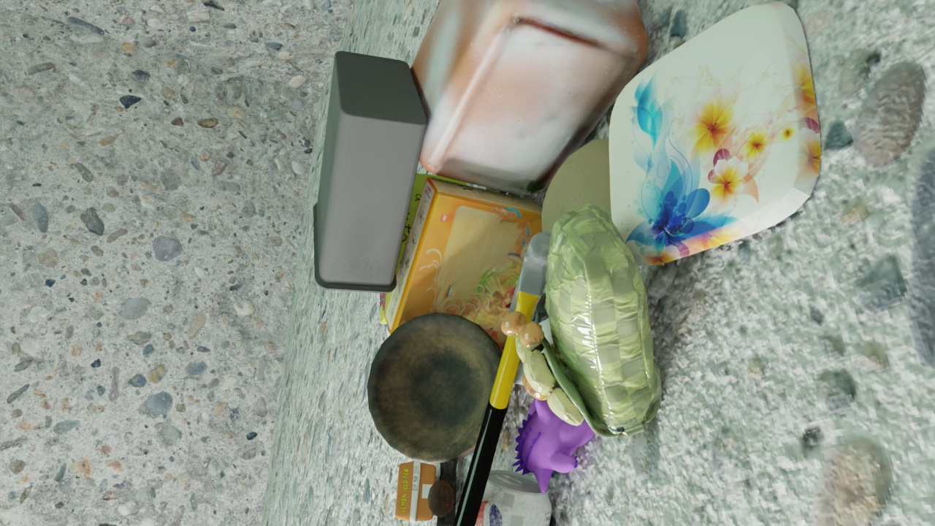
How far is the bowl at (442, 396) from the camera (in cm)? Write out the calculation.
Edge pixels: (434, 312), (434, 461)
Real size ~ 16.7 cm
Size in the image = 461 - 312 = 149 px
Focal length ~ 670 px
Distance from the camera = focal length * real size / size in the image = 670 * 16.7 / 149 = 75.1 cm
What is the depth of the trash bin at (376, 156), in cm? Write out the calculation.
Edge pixels: (385, 57), (353, 289)
Real size ~ 27.8 cm
Size in the image = sqrt((385 - 353)**2 + (289 - 57)**2) = 234 px
Distance from the camera = focal length * real size / size in the image = 670 * 27.8 / 234 = 79.6 cm
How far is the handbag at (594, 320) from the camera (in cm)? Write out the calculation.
Edge pixels: (575, 210), (611, 436)
Real size ~ 18.9 cm
Size in the image = sqrt((611 - 575)**2 + (436 - 210)**2) = 229 px
Distance from the camera = focal length * real size / size in the image = 670 * 18.9 / 229 = 55.3 cm
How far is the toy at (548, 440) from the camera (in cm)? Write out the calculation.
Edge pixels: (581, 423), (545, 492)
Real size ~ 7.5 cm
Size in the image = sqrt((581 - 545)**2 + (492 - 423)**2) = 78 px
Distance from the camera = focal length * real size / size in the image = 670 * 7.5 / 78 = 64.4 cm
